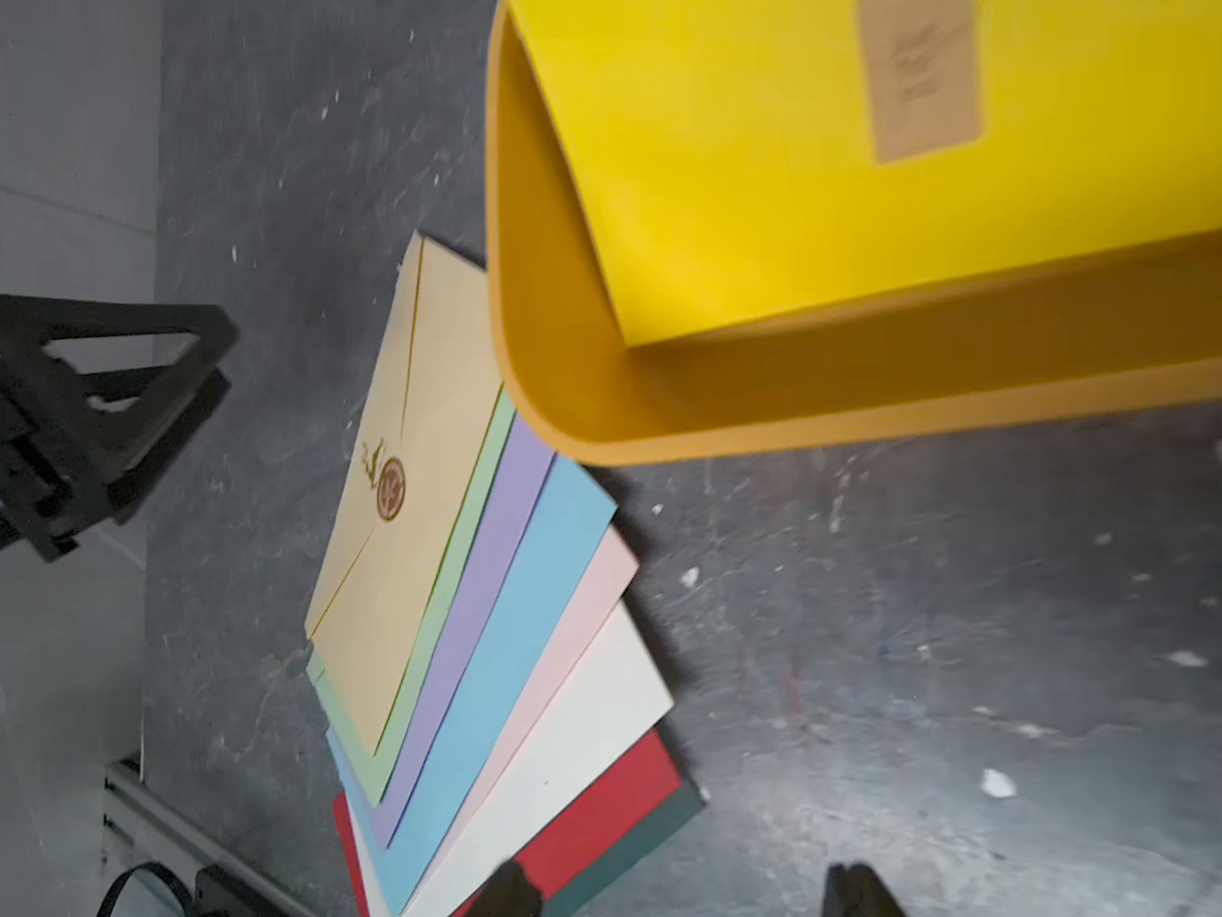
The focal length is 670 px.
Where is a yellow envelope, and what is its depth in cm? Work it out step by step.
Position in the image: (438, 377)
Opposite edges: (346, 709), (468, 262)
Apparent span = √((468 - 346)² + (709 - 262)²) = 463 px
Actual span ≈ 22.8 cm
Distance from the camera = focal length · actual span / apparent span = 670 · 22.8 / 463 = 33.0 cm
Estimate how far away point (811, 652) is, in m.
0.214
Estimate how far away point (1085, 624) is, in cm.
17.2
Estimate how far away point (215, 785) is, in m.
0.456
